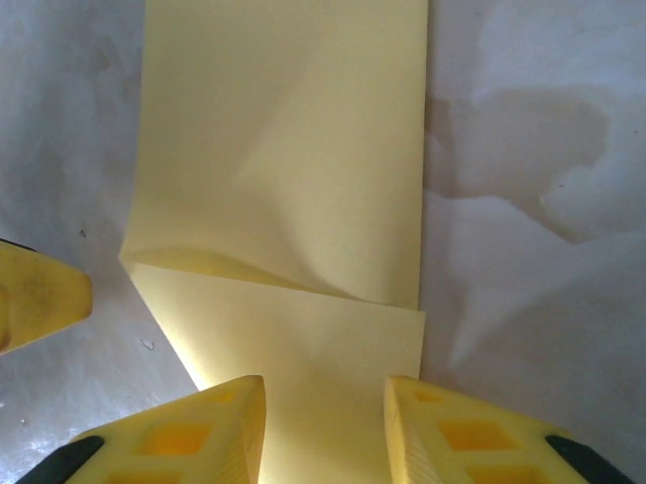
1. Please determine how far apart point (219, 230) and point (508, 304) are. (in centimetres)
8.2 centimetres.
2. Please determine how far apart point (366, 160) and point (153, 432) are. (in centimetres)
7.3 centimetres.
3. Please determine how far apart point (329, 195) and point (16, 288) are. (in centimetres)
10.8 centimetres.
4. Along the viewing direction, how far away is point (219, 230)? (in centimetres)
12.1 centimetres.
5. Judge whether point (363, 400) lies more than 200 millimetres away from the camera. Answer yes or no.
No.
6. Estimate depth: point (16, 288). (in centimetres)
12.8 centimetres.
